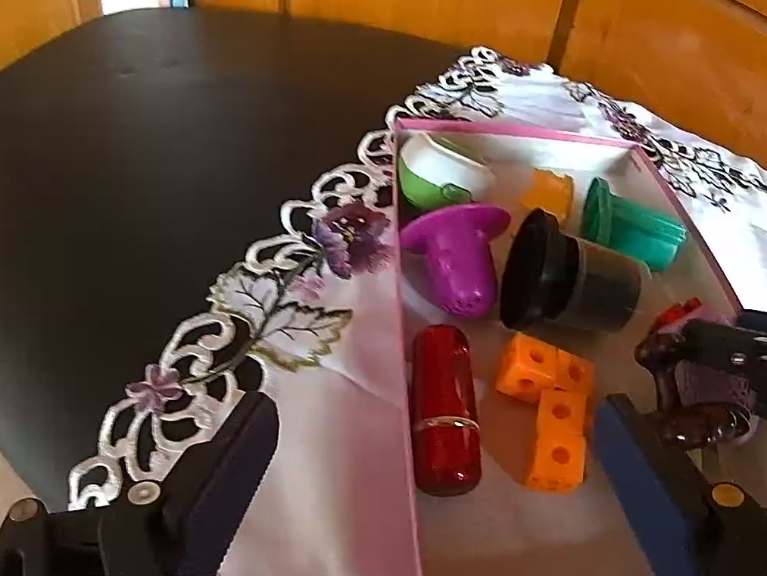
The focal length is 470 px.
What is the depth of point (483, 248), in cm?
22.1
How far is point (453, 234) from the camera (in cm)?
21.8
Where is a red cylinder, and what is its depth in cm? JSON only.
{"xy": [445, 409], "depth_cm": 17.0}
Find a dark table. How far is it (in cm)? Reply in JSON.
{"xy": [120, 140], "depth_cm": 31.5}
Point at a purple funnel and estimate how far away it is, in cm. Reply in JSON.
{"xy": [456, 251], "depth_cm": 21.7}
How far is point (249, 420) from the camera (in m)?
0.095
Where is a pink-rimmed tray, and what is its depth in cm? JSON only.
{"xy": [406, 452], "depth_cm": 15.3}
